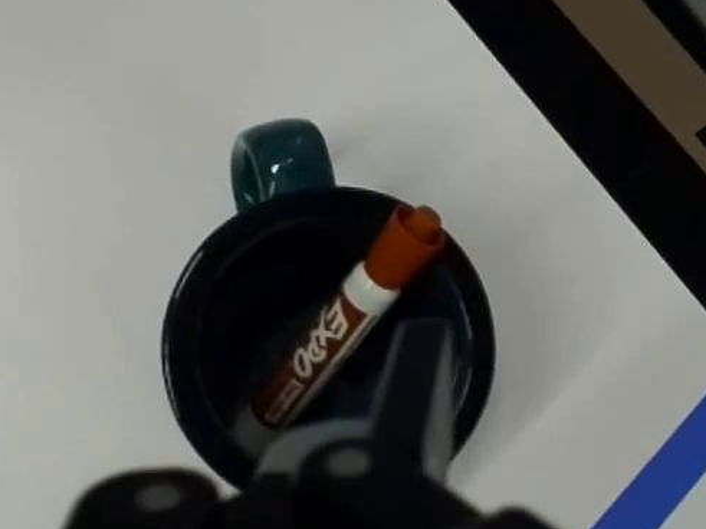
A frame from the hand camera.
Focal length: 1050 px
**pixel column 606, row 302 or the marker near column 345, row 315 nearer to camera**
The marker near column 345, row 315.

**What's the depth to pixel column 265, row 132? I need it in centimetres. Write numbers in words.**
Thirty-six centimetres.

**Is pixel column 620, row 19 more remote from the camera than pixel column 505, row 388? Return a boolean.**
True

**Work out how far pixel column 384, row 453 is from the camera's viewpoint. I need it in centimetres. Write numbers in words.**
Twelve centimetres.

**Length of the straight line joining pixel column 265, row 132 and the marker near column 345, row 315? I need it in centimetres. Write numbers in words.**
Seven centimetres.

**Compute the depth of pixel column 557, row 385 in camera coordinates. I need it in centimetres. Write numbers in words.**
Forty-five centimetres.

